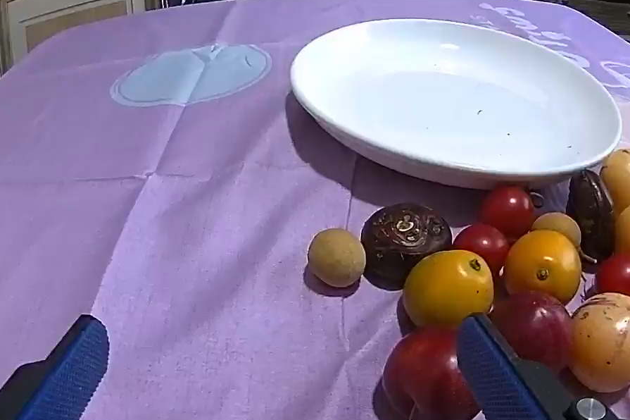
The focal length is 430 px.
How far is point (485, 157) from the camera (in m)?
0.260
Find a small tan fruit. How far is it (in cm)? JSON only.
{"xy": [338, 260], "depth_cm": 18.9}
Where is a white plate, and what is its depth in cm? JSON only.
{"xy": [440, 101], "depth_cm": 32.3}
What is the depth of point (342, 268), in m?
0.189
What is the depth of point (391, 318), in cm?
18.3
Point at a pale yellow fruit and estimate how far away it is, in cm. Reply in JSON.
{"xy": [627, 174], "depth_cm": 19.1}
